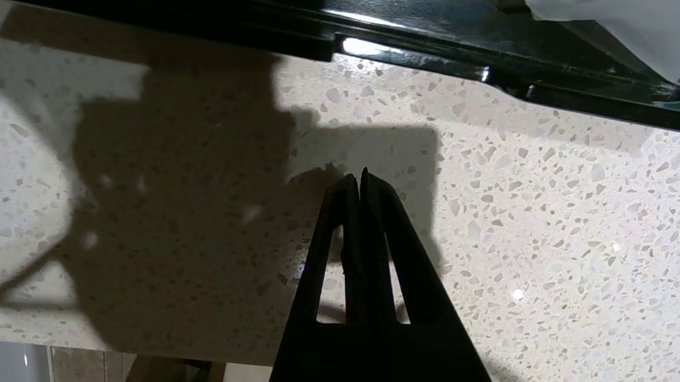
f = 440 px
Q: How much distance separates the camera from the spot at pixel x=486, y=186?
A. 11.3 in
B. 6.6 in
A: B
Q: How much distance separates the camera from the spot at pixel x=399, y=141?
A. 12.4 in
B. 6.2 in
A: B
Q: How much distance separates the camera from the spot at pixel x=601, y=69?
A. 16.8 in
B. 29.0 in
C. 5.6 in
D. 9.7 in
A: C
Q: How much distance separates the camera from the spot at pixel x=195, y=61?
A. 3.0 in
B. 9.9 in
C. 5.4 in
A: C
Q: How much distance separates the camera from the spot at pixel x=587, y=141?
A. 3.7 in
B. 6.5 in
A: B
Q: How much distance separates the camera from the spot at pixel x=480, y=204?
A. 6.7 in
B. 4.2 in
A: A
